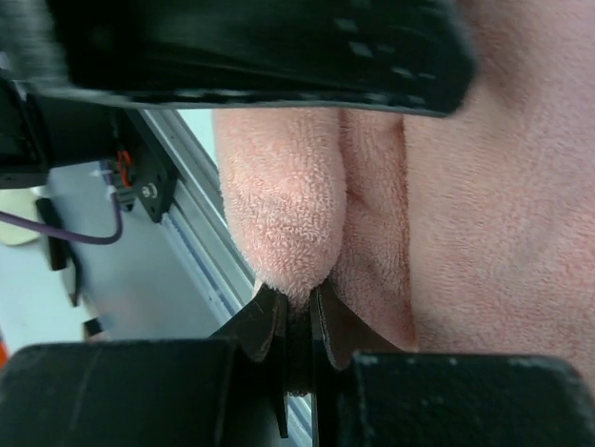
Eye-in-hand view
Q1. So how far away from us is the point at (277, 196) in this picture, in inches? Round it. Number only.
A1. 4

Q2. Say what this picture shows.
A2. A black gripper is pinching a fold of soft pink terry cloth, with a metal rail and a pale surface behind it.

Q3. Is it pixel (355, 350) or pixel (202, 150) that's closer to the camera?
A3. pixel (355, 350)

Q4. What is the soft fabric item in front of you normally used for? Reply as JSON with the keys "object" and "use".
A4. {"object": "towel", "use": "drying or wiping things"}

Q5. Estimate the camera's range to pixel (345, 172). Measure in inches. Round it. Number only.
A5. 4

Q6. need distance pixel (202, 150) to the point at (277, 196)
Measure in inches. Round it. Number only.
A6. 7

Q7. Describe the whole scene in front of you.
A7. Your black gripper fingers are closed on a bunched-up part of pink terry cloth, and more of the same cloth fills the right side of the view. To the left, a silvery metal rail runs diagonally, with a black bracket and a purple cable near it. Beyond that is a blurry, pale grey area with some dark items on it.

